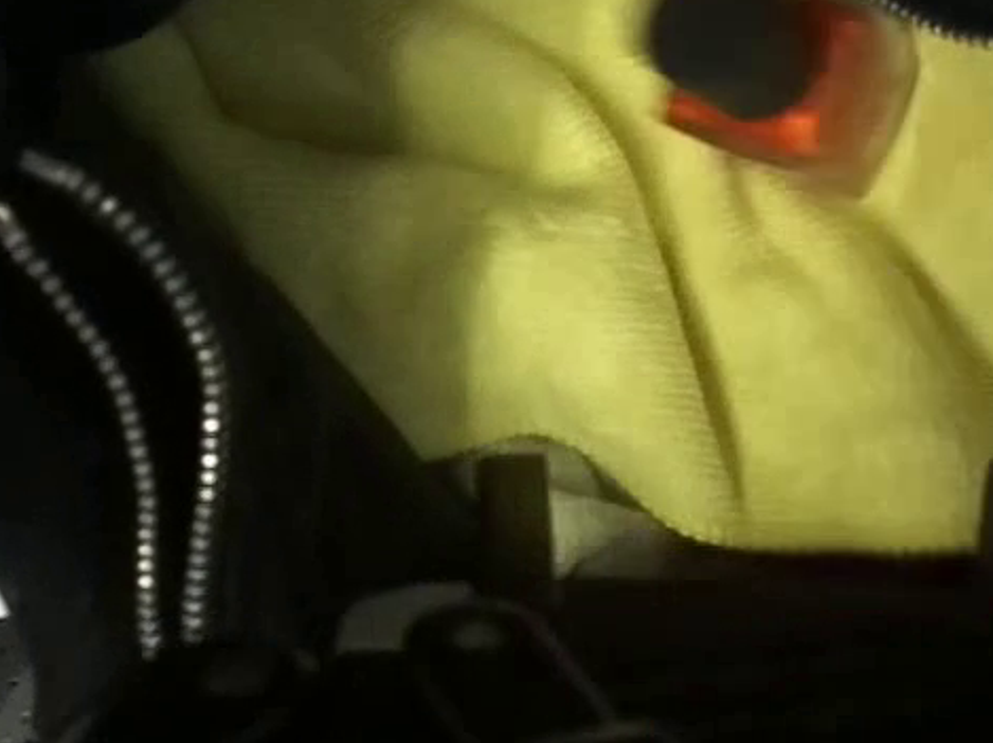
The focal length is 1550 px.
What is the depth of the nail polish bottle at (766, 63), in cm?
24.2
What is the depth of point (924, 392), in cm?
26.0
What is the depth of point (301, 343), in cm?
22.9
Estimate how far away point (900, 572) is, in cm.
26.5
